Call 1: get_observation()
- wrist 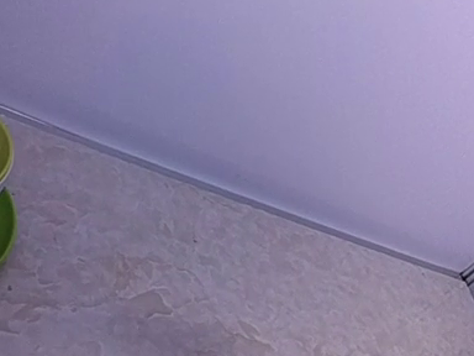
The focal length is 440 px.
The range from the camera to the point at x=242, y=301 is 18.5 inches.
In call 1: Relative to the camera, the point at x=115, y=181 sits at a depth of 19.2 inches.
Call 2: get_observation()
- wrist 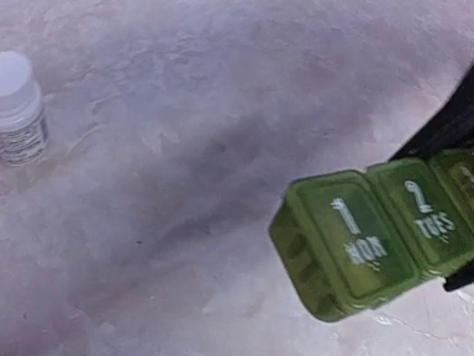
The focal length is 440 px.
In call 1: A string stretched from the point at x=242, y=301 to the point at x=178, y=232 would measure 4.2 inches.
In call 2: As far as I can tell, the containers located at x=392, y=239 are 4.5 inches from the camera.
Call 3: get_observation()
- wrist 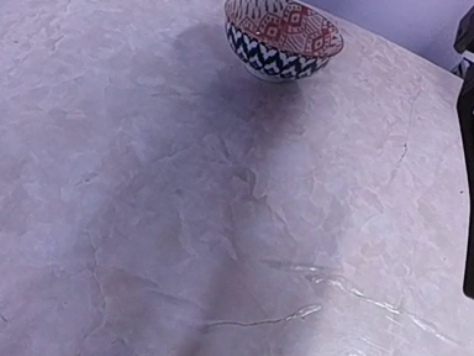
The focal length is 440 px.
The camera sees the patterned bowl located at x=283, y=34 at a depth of 17.4 inches.
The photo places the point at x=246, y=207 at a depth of 11.7 inches.
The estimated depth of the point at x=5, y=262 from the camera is 8.8 inches.
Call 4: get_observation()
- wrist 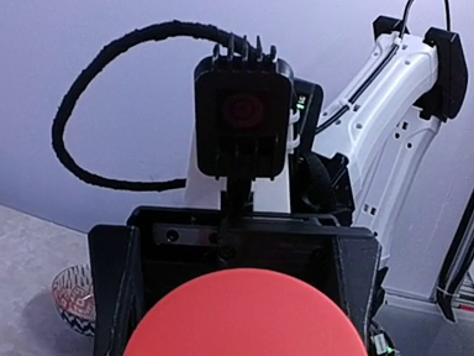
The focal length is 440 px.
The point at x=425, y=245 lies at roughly 29.2 inches from the camera.
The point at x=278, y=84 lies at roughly 6.1 inches from the camera.
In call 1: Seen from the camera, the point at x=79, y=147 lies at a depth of 19.2 inches.
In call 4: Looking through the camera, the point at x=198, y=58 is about 27.3 inches away.
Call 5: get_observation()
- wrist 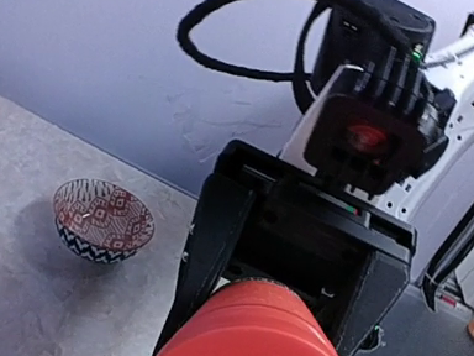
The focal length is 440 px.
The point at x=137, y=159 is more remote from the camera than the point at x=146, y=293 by 11.9 inches.
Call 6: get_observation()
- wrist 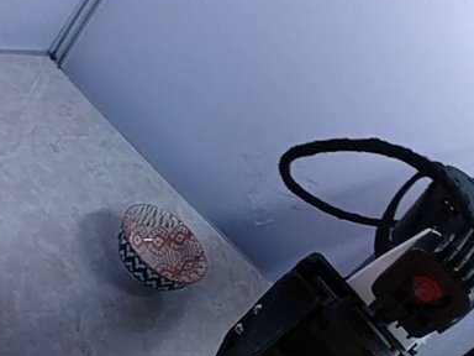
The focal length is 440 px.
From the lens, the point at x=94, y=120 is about 28.1 inches away.
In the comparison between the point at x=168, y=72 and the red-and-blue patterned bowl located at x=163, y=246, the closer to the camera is the red-and-blue patterned bowl located at x=163, y=246.
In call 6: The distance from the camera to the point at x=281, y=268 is 31.0 inches.
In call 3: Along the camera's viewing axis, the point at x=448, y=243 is 12.8 inches out.
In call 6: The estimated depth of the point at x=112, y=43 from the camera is 32.1 inches.
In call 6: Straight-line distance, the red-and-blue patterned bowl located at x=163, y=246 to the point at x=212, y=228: 7.1 inches.
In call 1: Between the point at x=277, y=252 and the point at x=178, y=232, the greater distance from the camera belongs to the point at x=277, y=252.
